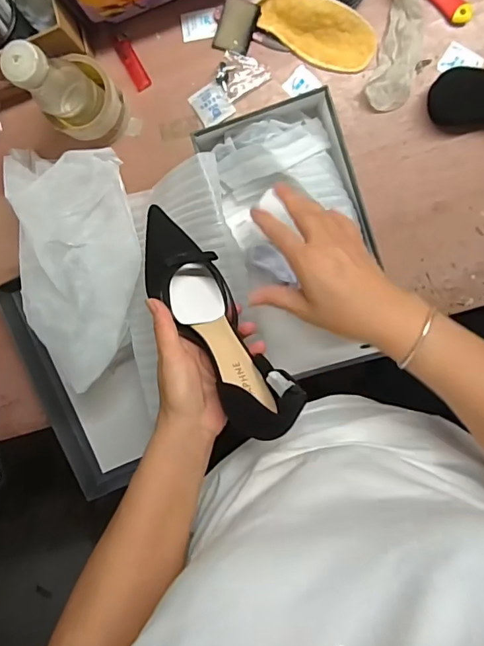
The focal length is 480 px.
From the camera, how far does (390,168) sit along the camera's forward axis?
58.5 cm

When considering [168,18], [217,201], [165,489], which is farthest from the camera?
[168,18]

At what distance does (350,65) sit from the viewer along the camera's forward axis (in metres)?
0.563

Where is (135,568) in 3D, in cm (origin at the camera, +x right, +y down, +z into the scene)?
(-8.4, 18.1, 38.0)

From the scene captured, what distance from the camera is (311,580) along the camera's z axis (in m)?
0.281

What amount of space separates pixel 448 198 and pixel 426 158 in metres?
0.056

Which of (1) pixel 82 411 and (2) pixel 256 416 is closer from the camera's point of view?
(2) pixel 256 416

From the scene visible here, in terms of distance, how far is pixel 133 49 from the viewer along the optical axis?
56.1 cm

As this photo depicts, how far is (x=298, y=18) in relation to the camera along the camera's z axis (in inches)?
20.88

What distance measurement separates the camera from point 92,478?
648 mm

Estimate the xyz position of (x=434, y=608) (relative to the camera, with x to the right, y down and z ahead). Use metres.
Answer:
(0.086, 0.128, 0.249)

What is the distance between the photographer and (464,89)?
556mm

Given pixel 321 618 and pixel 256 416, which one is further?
pixel 256 416

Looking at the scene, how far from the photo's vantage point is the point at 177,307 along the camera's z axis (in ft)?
1.464

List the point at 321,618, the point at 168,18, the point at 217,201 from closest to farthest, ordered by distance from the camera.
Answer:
the point at 321,618 < the point at 217,201 < the point at 168,18

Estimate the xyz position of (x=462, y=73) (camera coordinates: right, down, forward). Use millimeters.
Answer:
(253, -291, 546)

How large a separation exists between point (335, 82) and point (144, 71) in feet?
0.791

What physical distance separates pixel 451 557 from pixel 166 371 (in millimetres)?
232

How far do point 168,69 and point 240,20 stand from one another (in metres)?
0.106

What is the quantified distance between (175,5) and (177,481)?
55.8cm

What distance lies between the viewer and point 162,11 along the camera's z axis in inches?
22.08

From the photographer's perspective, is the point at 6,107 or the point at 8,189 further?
the point at 6,107

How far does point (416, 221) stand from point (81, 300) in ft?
1.356
